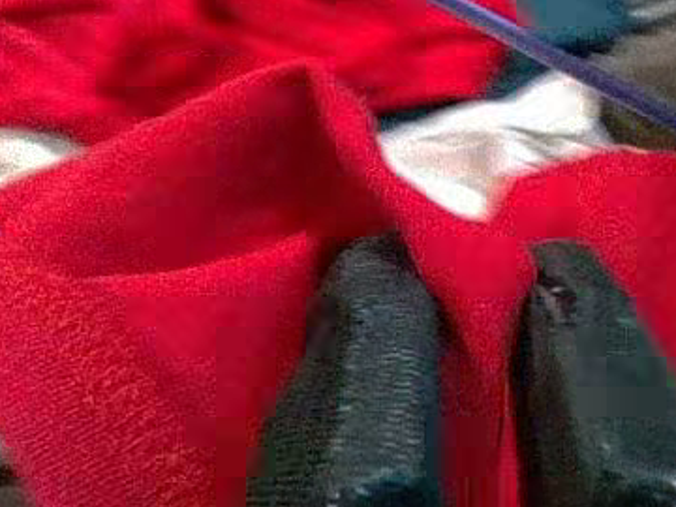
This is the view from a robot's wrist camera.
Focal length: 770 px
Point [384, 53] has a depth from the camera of 31.0cm.
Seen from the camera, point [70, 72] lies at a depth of 31.9cm.
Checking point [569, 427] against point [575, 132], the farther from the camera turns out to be point [575, 132].
